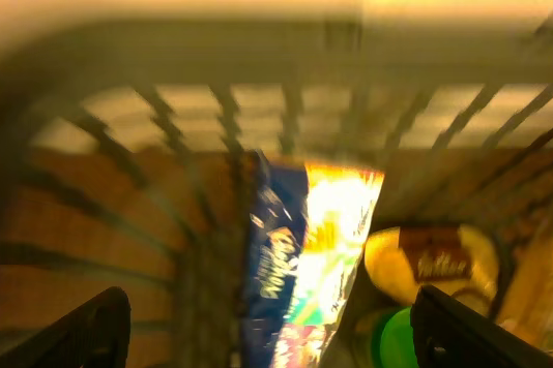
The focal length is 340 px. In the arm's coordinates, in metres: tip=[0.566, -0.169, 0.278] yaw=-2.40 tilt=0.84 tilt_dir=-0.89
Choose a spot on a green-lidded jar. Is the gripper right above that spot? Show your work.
Green-lidded jar: pixel (382, 345)
Going straight down, the gripper lands at: (267, 315)
Error right in the picture ~ 0.090 m
Error up in the picture ~ -0.020 m
Picture right, in the arm's axes = (cos(yaw), sin(yaw)) = (cos(-2.40), sin(-2.40)) = (-0.737, -0.675)
Picture up, in the arm's axes = (-sin(yaw), cos(yaw)) = (0.675, -0.737)
Move = error right * picture right + error up * picture up = 0.090 * (-0.737, -0.675) + (-0.020) * (0.675, -0.737) = (-0.080, -0.046) m
New position = tip + move = (0.566, -0.169) + (-0.080, -0.046) = (0.486, -0.215) m
Distance to move = sqrt((-0.080)**2 + (-0.046)**2) = 0.092 m
Lined up (within 0.02 m)? 0.092 >= 0.02, so no
